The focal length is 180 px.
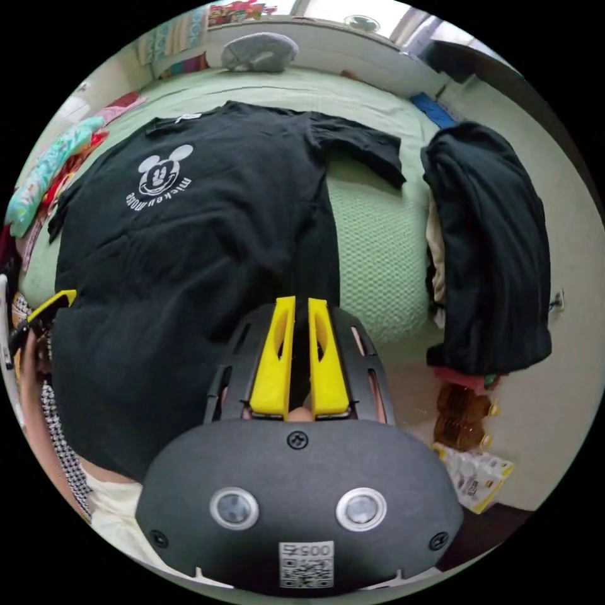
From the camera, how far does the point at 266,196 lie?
0.210m

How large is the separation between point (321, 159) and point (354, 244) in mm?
156

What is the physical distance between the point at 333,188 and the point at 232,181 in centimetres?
14.7

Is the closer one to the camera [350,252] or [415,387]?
[350,252]

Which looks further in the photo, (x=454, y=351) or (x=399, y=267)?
(x=399, y=267)

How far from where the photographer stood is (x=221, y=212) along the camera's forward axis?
18.2 centimetres

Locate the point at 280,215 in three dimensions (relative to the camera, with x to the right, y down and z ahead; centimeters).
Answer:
(-3.0, -11.4, 20.6)

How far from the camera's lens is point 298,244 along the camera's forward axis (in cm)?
20.1

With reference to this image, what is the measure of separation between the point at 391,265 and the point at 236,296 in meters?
0.203

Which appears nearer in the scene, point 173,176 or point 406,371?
point 173,176

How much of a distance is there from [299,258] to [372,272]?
0.313 feet

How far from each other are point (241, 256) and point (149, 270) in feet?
0.425

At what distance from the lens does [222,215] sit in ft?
0.597

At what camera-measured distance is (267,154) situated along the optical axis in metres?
0.224

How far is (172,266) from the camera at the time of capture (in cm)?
17.6

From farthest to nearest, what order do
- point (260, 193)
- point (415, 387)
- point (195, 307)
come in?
point (415, 387)
point (260, 193)
point (195, 307)

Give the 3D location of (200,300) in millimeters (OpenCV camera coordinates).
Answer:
(-111, -6, 172)

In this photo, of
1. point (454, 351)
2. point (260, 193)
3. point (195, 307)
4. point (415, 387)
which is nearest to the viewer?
point (454, 351)

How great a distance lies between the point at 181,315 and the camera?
0.166m

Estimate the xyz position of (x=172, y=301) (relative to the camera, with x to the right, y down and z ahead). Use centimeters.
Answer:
(-15.1, -0.5, 17.0)

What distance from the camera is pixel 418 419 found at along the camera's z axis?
759mm

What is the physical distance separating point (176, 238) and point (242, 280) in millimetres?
112

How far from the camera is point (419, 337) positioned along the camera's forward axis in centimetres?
24.7
